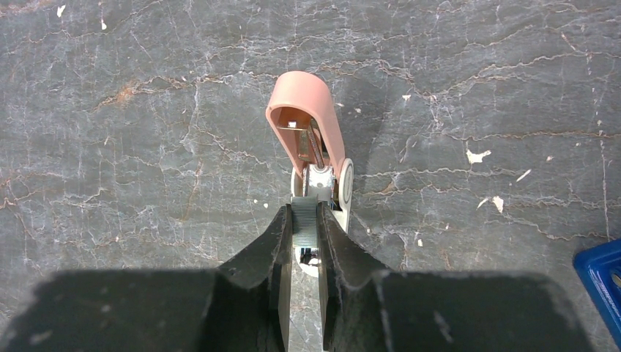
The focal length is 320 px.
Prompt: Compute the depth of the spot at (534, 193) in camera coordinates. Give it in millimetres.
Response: It's roughly 149 mm from the lens.

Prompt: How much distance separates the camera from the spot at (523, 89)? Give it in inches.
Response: It's about 5.9 in away.

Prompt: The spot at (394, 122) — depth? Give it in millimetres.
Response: About 169 mm from the camera.

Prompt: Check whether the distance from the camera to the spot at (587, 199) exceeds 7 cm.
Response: Yes.

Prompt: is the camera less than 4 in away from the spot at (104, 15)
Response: No.

